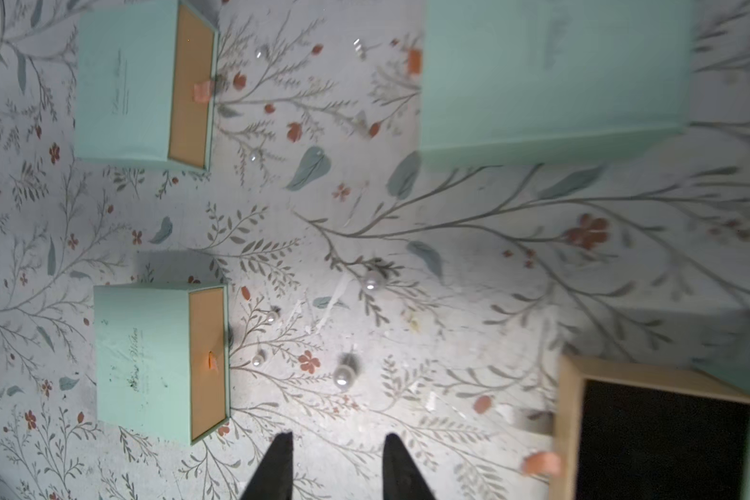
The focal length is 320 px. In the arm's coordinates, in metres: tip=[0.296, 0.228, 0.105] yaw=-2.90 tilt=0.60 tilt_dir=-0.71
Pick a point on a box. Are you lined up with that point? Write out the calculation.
Box: pixel (161, 350)
Going straight down, the gripper lands at: (404, 367)
Gap right in the picture ~ -0.147 m
Gap up in the picture ~ 0.004 m
Picture right, in the arm's axes = (cos(yaw), sin(yaw)) = (cos(-2.90), sin(-2.90)) = (-0.971, -0.239)
Picture up, in the arm's axes = (-sin(yaw), cos(yaw)) = (0.239, -0.971)
Move = gap right * picture right + gap up * picture up = -0.147 * (-0.971, -0.239) + 0.004 * (0.239, -0.971) = (0.144, 0.031) m
Target = tip + move = (0.296, 0.228) + (0.144, 0.031) = (0.440, 0.259) m
Length of the move = sqrt(0.144**2 + 0.031**2) = 0.147 m
Lined up (within 0.02 m)? 0.147 >= 0.02, so no
